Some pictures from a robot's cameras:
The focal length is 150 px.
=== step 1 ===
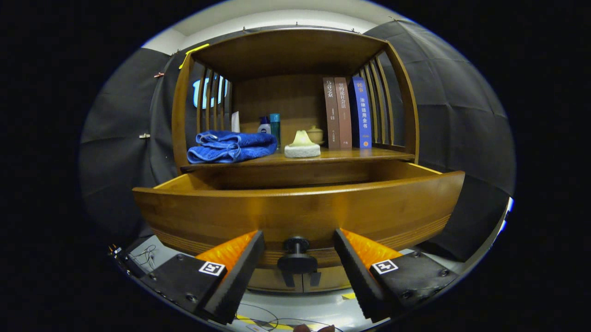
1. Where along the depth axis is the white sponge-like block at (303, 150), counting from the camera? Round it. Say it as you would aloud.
twenty-nine centimetres
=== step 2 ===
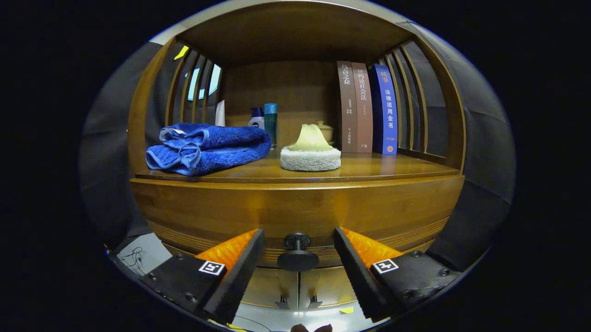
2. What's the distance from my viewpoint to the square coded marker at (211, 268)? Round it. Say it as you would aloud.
six centimetres
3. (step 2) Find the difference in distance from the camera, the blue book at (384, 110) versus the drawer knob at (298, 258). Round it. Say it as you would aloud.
seventeen centimetres
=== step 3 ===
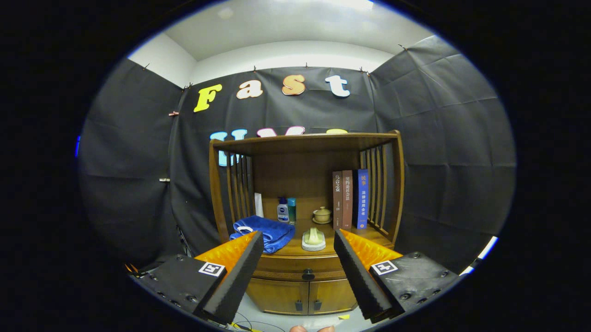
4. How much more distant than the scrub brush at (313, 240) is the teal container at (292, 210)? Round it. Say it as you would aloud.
twenty-five centimetres
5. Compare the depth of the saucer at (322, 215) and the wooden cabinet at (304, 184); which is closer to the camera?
the saucer
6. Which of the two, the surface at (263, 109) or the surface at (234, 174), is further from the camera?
the surface at (263, 109)
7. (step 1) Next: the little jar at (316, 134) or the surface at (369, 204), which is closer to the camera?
the surface at (369, 204)
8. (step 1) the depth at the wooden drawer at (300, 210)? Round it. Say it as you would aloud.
thirteen centimetres
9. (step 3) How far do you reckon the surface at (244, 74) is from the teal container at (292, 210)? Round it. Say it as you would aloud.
one hundred fifty-one centimetres
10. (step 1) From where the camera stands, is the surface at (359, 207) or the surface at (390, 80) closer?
the surface at (359, 207)
